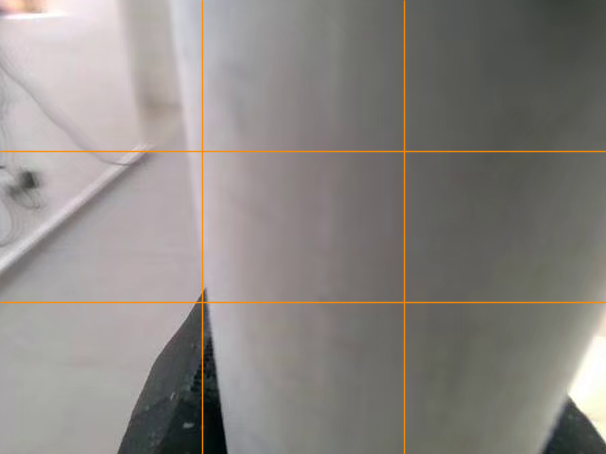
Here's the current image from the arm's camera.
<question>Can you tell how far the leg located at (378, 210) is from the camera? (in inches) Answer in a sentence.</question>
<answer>It's roughly 1.8 inches from the lens.</answer>
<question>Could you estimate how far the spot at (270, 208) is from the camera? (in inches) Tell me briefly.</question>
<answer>Estimated at 2.0 inches.</answer>
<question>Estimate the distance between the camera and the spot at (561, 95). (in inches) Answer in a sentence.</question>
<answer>Its depth is about 1.7 inches.</answer>
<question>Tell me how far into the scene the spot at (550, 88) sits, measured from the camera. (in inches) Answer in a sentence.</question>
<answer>I'd estimate 1.7 inches.</answer>
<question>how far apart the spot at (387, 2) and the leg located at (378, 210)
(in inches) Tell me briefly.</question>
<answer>About 0.8 inches, straight-line.</answer>
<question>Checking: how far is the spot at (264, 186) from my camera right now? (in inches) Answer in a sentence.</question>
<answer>I'd say 2.0 inches.</answer>
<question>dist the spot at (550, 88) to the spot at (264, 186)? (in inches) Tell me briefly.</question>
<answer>Estimated: 1.3 inches.</answer>
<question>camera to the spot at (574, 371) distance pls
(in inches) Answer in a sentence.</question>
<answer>The spot at (574, 371) sits about 2.5 inches away.</answer>
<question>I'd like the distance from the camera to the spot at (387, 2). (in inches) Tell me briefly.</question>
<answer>Somewhere near 1.6 inches.</answer>
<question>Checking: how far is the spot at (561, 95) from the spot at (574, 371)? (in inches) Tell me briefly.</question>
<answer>Best guess: 1.7 inches.</answer>
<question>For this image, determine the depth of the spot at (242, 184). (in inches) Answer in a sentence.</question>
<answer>I'd say 2.1 inches.</answer>
